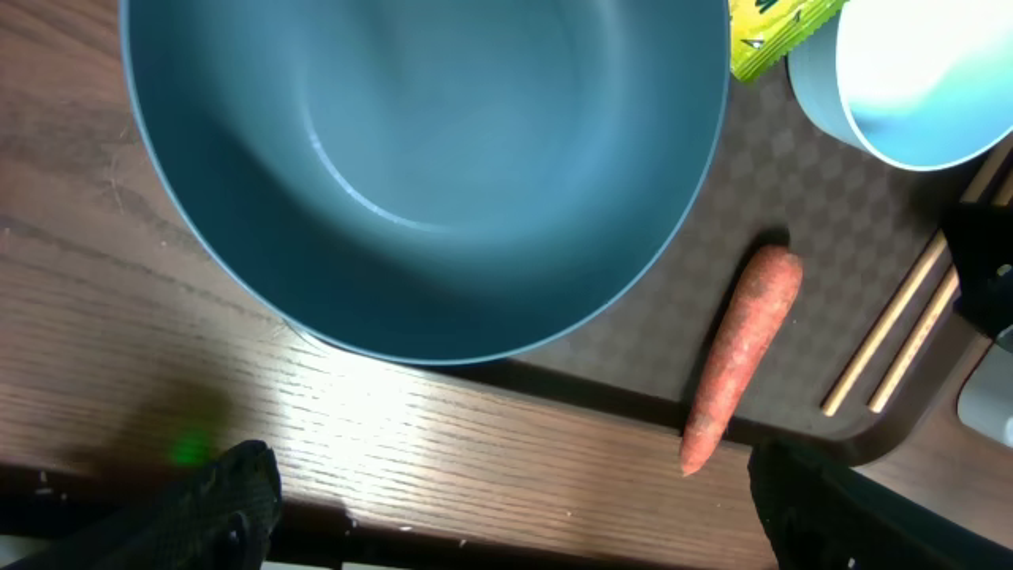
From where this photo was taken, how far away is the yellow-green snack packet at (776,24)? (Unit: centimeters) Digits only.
20.3
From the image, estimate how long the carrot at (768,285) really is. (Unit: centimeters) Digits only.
12.9
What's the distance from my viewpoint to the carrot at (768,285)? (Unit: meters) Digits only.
0.260
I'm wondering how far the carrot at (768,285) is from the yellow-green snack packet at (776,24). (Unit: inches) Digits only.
4.8
